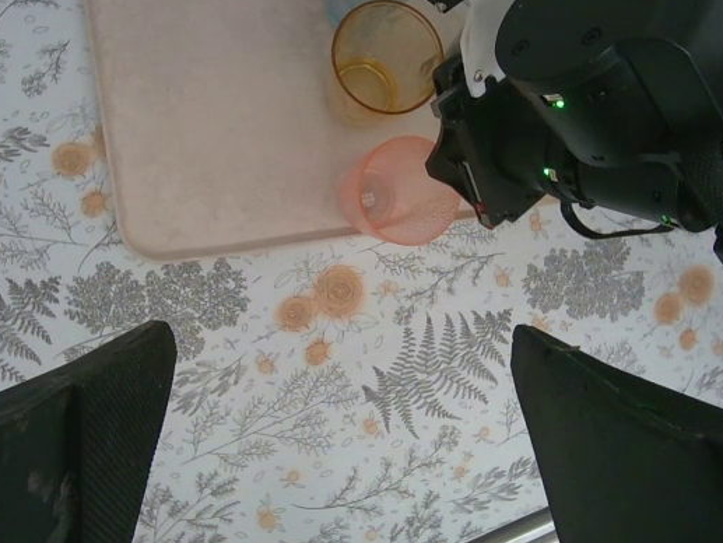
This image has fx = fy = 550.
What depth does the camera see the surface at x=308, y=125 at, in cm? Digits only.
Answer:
46.8
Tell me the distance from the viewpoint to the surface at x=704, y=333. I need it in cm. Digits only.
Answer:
56.5
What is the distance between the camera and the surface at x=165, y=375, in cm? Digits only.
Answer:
14.0
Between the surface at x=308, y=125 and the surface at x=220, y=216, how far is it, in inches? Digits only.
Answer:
4.3
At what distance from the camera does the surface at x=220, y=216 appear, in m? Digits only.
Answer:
0.452
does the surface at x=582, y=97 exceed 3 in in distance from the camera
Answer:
yep
